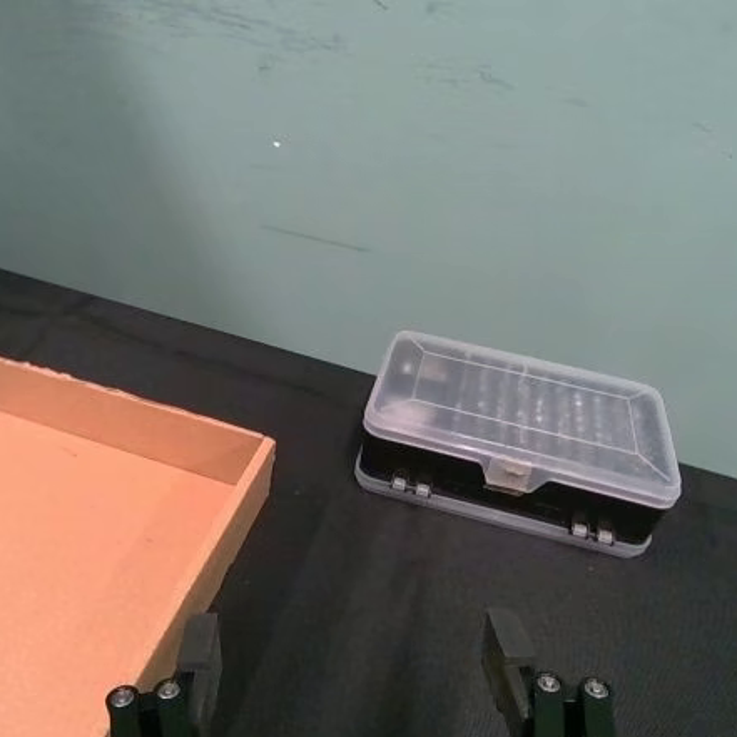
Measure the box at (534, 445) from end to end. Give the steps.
True span ≈ 15.3 cm
Edge pixels: (367, 403), (678, 482)
Apparent span = √((678 − 367)² + (482 − 403)²) = 321 px
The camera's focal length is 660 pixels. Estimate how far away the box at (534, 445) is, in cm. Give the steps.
Distance = focal length × true span ÷ apparent span = 660 × 15.3 ÷ 321 = 31.5 cm
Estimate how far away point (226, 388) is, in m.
0.411
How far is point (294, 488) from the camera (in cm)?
35.3
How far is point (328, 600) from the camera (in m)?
0.302
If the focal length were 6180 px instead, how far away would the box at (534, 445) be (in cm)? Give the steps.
Distance = focal length × true span ÷ apparent span = 6180 × 15.3 ÷ 321 = 294.6 cm
